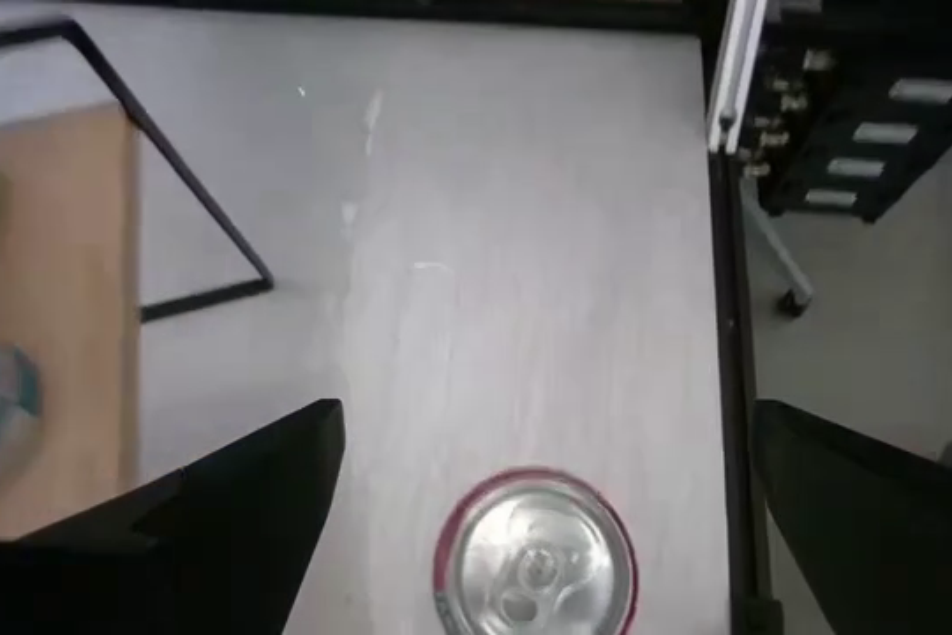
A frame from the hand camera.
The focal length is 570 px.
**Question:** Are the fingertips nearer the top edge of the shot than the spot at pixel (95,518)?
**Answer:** yes

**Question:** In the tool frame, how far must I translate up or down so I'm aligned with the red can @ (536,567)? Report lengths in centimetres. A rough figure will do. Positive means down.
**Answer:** 7

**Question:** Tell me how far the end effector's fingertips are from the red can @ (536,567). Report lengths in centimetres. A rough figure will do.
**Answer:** 8

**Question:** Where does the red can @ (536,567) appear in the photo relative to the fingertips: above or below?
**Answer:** below

